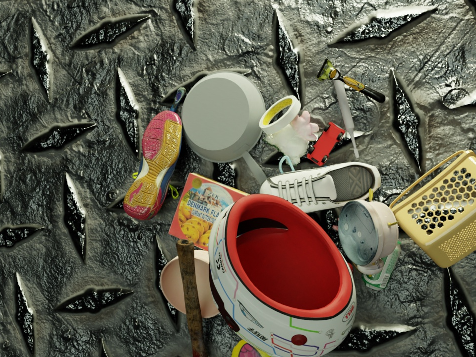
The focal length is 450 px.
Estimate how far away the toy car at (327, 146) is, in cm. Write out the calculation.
Edge pixels: (338, 126), (313, 162)
Real size ≈ 9.0 cm
Size in the image = √((338 − 313)² + (162 − 126)²) = 44 px
Depth = focal length × real size ÷ size in the image = 450 × 9.0 ÷ 44 = 92.0 cm
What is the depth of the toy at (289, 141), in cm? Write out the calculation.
Edge pixels: (310, 114), (279, 151)
Real size ≈ 9.7 cm
Size in the image = √((310 − 279)² + (151 − 114)²) = 48 px
Depth = focal length × real size ÷ size in the image = 450 × 9.7 ÷ 48 = 90.9 cm
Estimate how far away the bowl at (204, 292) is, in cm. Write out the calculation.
Edge pixels: (201, 249), (202, 317)
Real size ≈ 14.3 cm
Size in the image = √((202 − 201)² + (317 − 249)²) = 68 px
Depth = focal length × real size ÷ size in the image = 450 × 14.3 ÷ 68 = 94.6 cm
